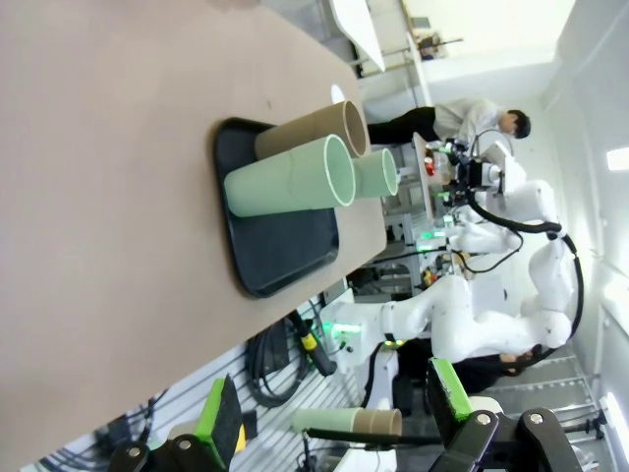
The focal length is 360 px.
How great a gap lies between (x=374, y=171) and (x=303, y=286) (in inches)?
9.26

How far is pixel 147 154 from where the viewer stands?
1.175 feet

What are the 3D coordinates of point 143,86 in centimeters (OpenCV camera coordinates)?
(-19.7, -18.0, 35.5)

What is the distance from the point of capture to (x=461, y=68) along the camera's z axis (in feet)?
11.568

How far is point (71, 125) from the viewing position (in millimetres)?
272

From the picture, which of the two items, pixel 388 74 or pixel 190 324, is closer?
pixel 190 324

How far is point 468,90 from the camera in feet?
12.851

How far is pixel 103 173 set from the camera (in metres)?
0.306

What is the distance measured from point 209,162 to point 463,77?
404.0 cm

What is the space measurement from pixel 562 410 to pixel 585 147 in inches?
111.65

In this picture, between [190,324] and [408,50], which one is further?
[408,50]

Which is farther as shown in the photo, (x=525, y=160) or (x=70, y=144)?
(x=525, y=160)

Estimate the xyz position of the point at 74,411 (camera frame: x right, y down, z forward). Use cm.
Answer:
(-21.2, 15.0, 24.0)

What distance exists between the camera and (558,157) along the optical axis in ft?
13.191

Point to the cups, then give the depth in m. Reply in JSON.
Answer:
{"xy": [290, 181], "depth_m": 0.408}

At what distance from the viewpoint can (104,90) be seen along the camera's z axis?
30.6 cm

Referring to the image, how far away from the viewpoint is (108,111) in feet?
1.024

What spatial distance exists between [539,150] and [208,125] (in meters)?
5.054
